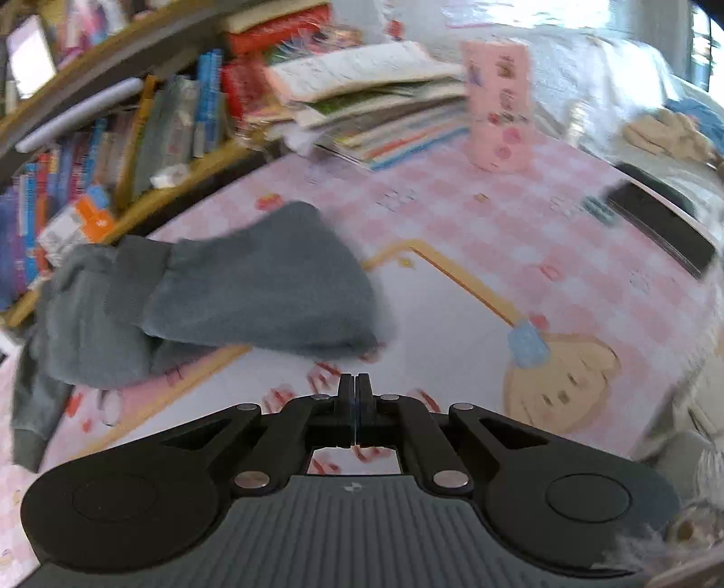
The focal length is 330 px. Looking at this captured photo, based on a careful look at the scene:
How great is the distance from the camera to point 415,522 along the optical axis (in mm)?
45

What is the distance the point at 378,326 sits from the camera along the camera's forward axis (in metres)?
0.259

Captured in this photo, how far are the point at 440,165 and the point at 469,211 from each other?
11.2 centimetres

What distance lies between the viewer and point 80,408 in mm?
269

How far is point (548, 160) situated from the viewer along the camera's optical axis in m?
0.367

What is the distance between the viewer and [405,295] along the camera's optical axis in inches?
10.78

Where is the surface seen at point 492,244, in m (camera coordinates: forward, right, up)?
(0.288, 0.132, 0.052)

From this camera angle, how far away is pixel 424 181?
38.2 centimetres

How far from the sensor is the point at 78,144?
1.256ft

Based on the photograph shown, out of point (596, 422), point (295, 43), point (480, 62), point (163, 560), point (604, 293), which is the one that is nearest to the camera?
point (163, 560)

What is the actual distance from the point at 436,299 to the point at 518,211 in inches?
5.79

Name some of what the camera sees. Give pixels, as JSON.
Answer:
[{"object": "grey garment", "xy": [254, 290]}, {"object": "dark phone-like slab", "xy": [661, 226]}]

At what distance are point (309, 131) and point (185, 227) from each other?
0.229 meters

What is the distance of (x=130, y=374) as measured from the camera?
25.6 centimetres

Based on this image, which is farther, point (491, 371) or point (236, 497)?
point (491, 371)

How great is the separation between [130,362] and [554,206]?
1.473 feet

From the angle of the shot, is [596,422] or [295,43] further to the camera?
[295,43]

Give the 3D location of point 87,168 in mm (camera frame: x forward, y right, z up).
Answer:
(414, -447, 227)
